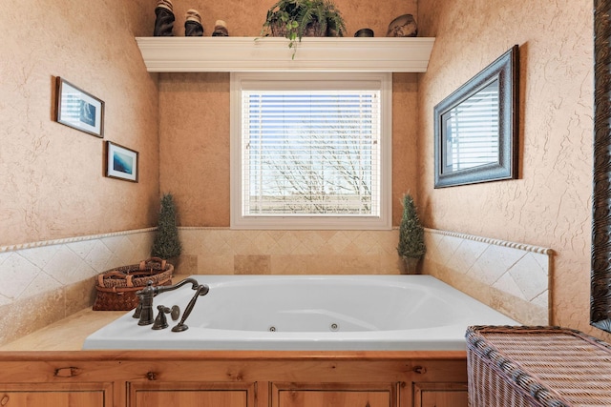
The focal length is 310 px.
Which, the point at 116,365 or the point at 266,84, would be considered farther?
the point at 266,84

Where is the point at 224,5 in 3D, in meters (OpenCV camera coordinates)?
(-0.63, -1.55, 2.44)

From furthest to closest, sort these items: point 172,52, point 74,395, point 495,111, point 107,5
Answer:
point 172,52 → point 107,5 → point 495,111 → point 74,395

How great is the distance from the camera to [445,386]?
1115 mm

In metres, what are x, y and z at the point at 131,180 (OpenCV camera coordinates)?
(-1.16, -0.15, 2.07)

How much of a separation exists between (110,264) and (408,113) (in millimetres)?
2303

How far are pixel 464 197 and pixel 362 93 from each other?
3.88 feet

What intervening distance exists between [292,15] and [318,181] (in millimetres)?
1181

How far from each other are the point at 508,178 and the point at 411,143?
1138mm

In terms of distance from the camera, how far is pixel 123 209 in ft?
6.57

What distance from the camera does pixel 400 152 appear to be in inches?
96.4

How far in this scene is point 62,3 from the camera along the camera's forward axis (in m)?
1.48

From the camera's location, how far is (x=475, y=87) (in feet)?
5.25

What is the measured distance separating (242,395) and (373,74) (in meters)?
2.26

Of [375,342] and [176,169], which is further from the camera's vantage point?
[176,169]

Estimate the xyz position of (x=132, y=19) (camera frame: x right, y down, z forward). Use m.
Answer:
(-1.18, -1.25, 2.12)

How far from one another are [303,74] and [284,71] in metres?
0.19

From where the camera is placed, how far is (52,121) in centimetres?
143

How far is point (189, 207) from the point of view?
246cm

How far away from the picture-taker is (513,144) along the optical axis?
134 centimetres

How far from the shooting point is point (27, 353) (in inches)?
43.6

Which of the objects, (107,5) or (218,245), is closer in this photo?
(107,5)

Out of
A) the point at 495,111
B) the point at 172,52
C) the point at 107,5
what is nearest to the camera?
the point at 495,111
